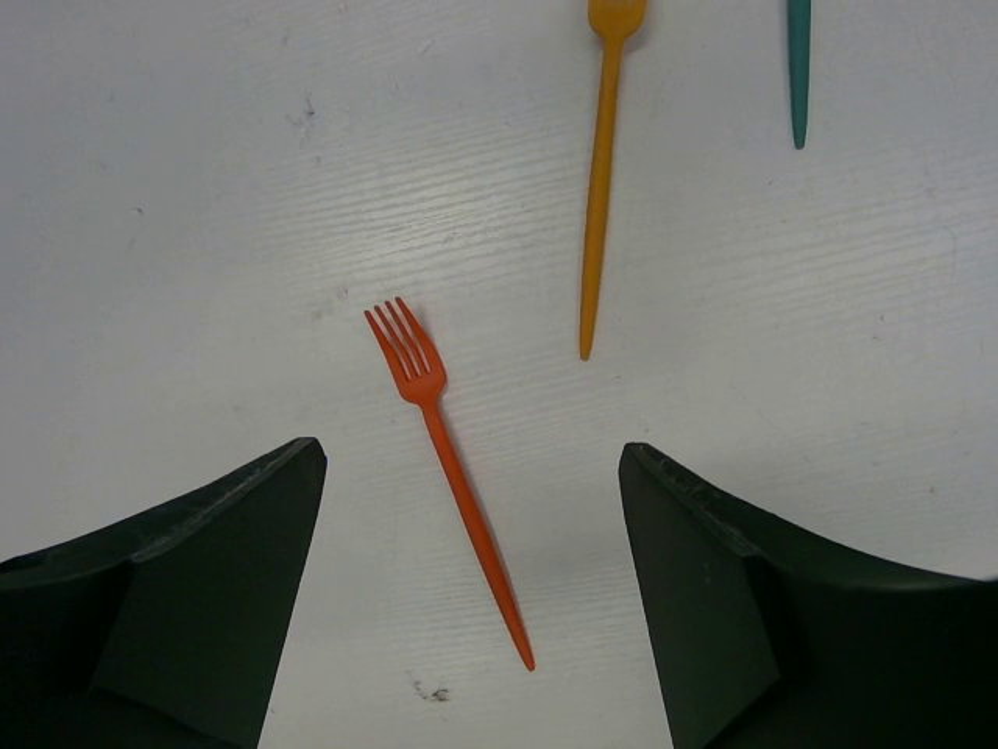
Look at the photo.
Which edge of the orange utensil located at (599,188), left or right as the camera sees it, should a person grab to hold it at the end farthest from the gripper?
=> right
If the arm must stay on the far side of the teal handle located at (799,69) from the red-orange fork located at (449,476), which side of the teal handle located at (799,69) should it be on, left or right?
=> right
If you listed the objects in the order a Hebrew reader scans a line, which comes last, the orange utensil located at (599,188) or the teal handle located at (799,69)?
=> the orange utensil
